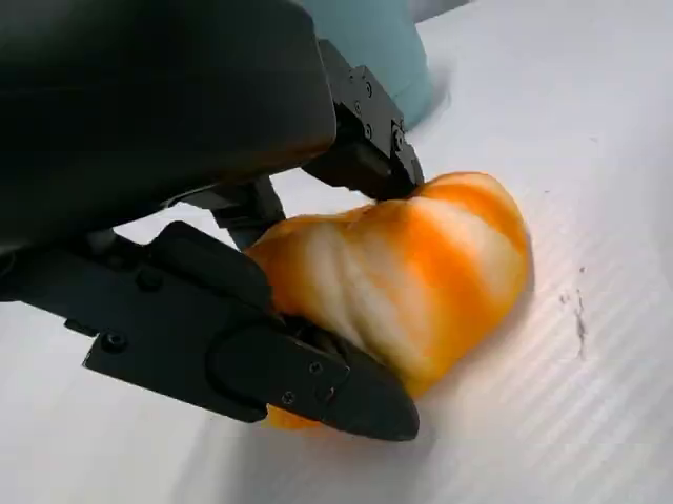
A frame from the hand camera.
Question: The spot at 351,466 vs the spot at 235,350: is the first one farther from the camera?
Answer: yes

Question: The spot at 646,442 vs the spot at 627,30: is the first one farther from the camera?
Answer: no

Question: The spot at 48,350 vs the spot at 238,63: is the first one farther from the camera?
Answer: yes

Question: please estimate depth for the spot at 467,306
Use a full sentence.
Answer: The spot at 467,306 appears at a camera distance of 11.5 cm.

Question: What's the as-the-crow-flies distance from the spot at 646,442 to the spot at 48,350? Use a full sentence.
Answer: The distance separating the spot at 646,442 and the spot at 48,350 is roughly 36.6 cm.

